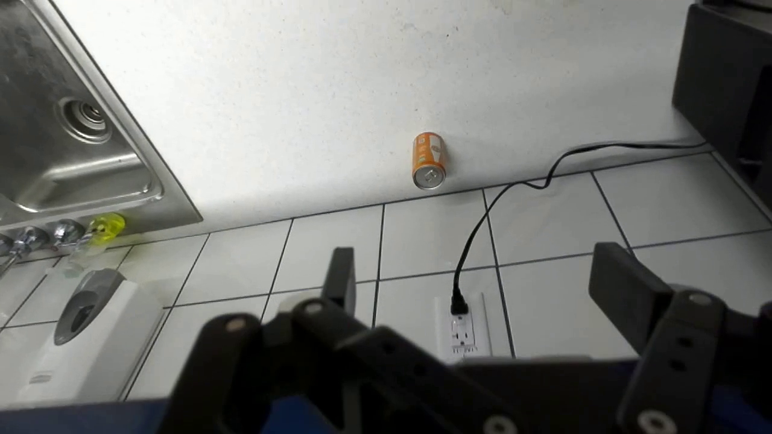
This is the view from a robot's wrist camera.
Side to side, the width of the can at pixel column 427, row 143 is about 5.3 centimeters.
